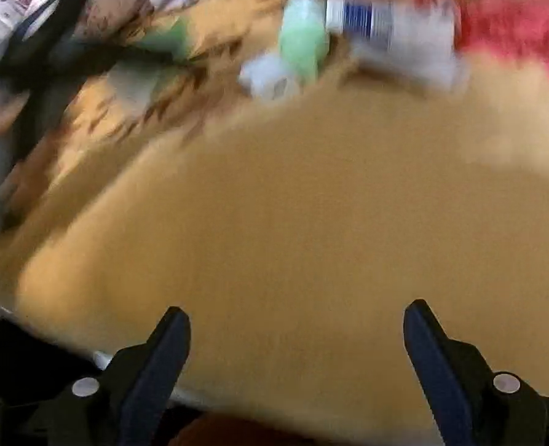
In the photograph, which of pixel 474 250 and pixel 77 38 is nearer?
pixel 474 250

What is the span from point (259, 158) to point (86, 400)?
0.592ft

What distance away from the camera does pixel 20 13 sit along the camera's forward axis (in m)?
0.397

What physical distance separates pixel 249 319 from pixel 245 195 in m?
0.073

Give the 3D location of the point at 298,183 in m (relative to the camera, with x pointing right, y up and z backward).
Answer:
(0.013, 0.021, -0.200)

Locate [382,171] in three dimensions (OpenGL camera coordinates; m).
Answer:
(0.056, 0.027, -0.191)

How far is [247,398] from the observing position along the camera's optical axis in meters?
0.159

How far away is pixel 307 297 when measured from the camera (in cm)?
15.5

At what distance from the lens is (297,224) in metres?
0.179

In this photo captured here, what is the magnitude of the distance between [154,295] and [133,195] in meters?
0.088

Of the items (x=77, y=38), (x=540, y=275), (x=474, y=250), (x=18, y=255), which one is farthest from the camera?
(x=18, y=255)

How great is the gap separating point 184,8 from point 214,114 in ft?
1.464

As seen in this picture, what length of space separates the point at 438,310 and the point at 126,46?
224mm

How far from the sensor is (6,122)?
0.607ft

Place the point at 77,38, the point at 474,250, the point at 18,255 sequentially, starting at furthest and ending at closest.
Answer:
the point at 18,255 → the point at 77,38 → the point at 474,250

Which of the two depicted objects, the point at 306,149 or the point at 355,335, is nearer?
the point at 355,335

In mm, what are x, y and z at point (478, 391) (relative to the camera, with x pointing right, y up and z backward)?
(45, -38, -69)

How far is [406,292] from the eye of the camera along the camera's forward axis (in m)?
0.142

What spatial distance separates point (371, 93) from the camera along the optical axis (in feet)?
0.940

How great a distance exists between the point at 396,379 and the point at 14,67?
24.3 centimetres

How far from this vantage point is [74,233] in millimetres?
243

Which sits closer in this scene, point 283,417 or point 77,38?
point 283,417

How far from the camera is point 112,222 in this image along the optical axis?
0.230 metres
